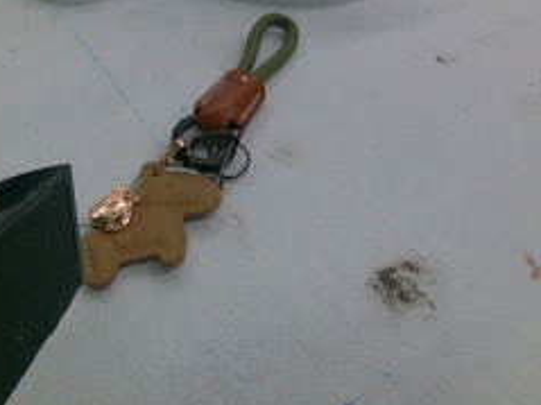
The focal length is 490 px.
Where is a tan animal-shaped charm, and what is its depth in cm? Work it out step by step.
Position in the image: (179, 195)
Opposite edges: (102, 285), (195, 175)
Size in pixels = √((195 - 102)² + (285 - 175)²) = 144 px
Real size ≈ 5.3 cm
Depth = focal length × real size / size in pixels = 490 × 5.3 / 144 = 18.0 cm
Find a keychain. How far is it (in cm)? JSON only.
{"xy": [139, 216], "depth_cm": 18.0}
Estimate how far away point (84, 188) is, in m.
0.194
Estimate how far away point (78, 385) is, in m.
0.143
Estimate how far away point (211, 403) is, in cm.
14.3
